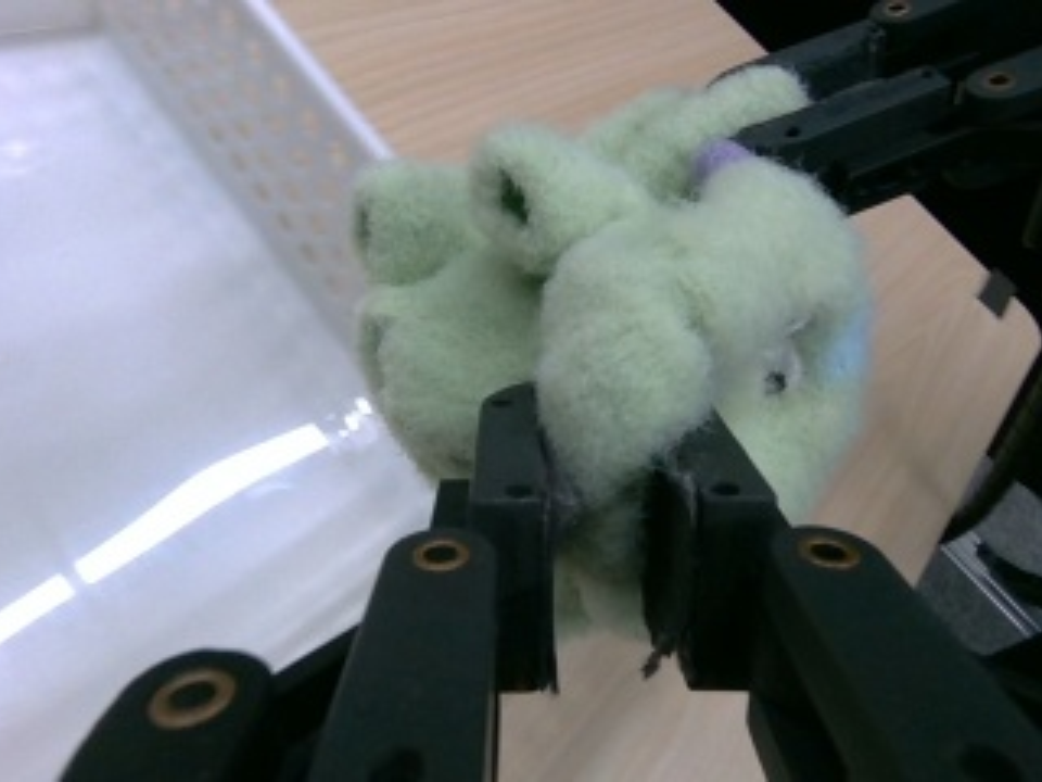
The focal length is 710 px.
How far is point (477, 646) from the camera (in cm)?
5.7
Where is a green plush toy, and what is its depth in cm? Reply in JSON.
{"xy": [617, 265], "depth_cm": 8.3}
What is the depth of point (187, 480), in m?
0.216
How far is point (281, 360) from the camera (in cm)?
24.7
